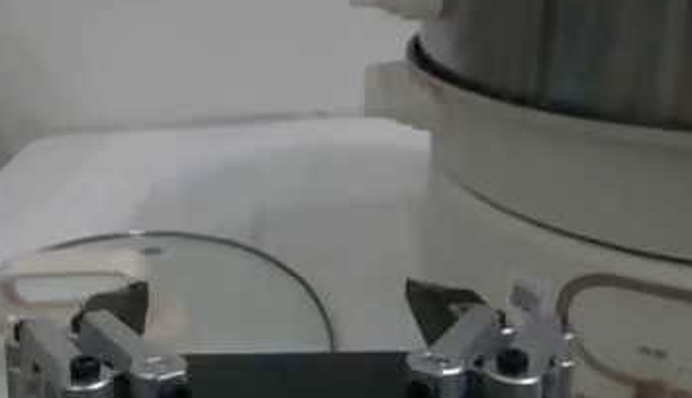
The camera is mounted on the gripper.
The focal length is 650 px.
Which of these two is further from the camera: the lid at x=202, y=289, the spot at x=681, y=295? The lid at x=202, y=289.
